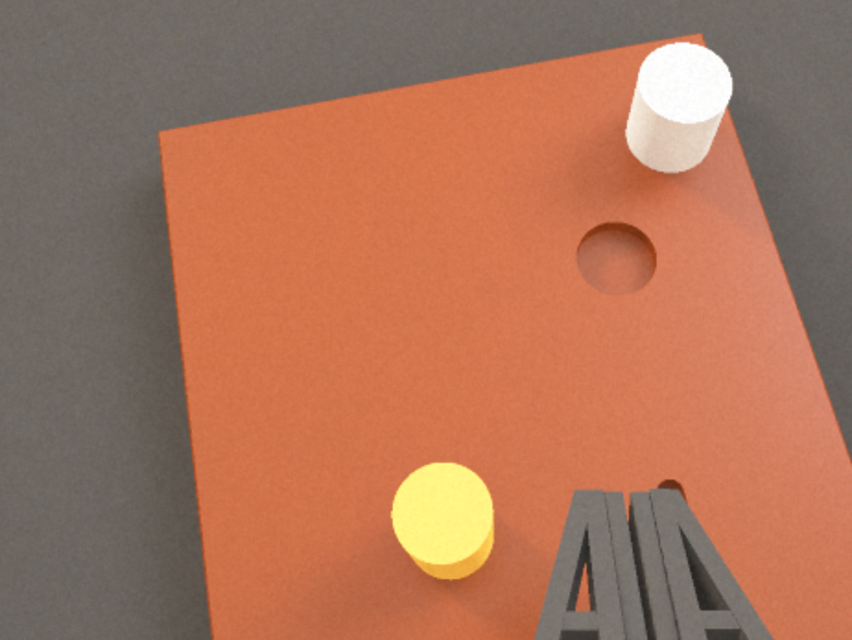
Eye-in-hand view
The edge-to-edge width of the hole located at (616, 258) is 0.7 inches.
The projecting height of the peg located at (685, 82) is 0.8 inches.
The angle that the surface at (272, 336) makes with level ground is 0°.
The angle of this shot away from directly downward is 20°.
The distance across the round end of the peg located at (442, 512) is 0.7 inches.
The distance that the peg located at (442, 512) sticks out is 1.1 inches.
